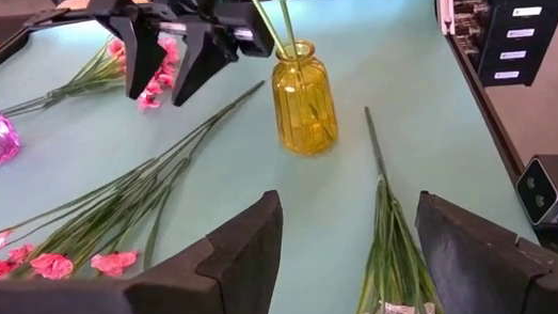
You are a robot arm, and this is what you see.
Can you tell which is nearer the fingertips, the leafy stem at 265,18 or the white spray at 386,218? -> the white spray
